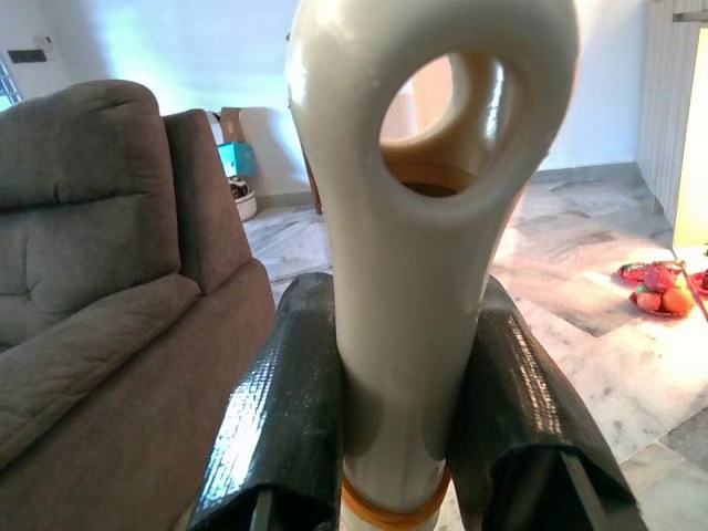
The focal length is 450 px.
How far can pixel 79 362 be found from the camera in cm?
80.6

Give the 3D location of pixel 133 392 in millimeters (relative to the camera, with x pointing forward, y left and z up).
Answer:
(819, 411, -235)

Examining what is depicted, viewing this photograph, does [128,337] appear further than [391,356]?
Yes

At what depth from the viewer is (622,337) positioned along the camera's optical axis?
1318mm

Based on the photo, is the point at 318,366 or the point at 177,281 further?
the point at 177,281

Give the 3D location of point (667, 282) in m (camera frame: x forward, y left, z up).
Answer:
(1.361, -0.933, -0.058)

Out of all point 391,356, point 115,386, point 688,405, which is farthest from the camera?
point 688,405

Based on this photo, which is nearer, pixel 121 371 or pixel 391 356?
pixel 391 356

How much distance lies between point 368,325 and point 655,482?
1145 mm

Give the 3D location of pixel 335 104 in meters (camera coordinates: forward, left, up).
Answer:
(0.070, 0.004, 0.025)

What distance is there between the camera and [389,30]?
6.0 centimetres

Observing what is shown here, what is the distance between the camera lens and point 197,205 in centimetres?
96.5

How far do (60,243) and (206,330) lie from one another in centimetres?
33.4

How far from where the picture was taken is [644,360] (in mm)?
1224

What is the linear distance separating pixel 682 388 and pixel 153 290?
1254 mm

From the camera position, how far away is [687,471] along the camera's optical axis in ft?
3.063

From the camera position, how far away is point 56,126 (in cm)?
85.1

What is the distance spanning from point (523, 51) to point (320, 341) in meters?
0.053

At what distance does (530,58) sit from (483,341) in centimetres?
4.4

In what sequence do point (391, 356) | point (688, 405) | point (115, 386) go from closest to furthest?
point (391, 356)
point (115, 386)
point (688, 405)

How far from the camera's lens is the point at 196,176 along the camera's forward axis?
0.961 meters

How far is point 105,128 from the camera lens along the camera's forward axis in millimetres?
837
